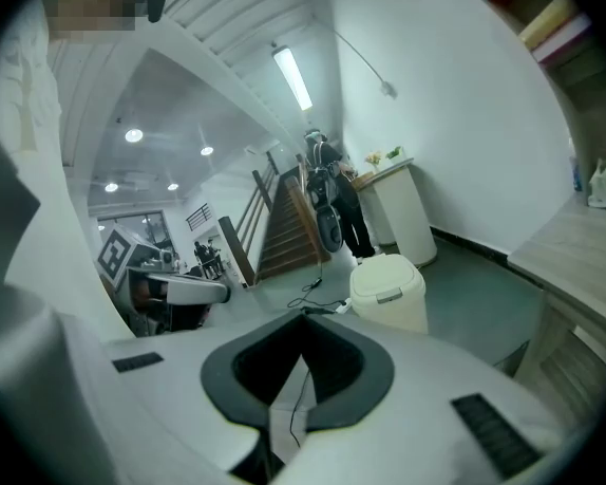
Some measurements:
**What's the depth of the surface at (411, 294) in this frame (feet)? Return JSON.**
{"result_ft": 1.2}

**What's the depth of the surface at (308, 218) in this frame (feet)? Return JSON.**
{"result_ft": 7.6}

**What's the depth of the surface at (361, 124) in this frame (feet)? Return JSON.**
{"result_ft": 6.3}

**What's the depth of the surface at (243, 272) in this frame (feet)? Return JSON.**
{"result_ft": 9.5}

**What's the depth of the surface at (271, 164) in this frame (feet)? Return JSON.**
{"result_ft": 18.4}

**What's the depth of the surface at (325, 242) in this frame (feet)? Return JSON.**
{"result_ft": 5.5}

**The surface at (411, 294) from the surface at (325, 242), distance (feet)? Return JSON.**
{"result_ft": 4.3}

